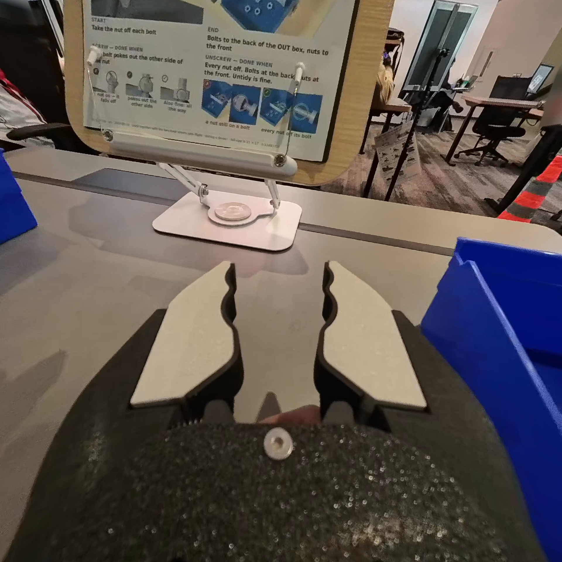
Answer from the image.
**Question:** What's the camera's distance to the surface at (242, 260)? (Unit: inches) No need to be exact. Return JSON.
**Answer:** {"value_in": 13}

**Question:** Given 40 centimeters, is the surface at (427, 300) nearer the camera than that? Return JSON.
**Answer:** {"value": true}

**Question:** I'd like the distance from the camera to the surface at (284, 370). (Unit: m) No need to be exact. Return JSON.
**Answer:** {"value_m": 0.21}

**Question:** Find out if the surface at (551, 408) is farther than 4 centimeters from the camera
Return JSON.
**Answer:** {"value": true}

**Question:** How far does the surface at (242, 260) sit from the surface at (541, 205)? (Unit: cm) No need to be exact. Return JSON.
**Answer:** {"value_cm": 364}

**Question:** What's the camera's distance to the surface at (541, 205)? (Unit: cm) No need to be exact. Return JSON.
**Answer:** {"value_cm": 249}

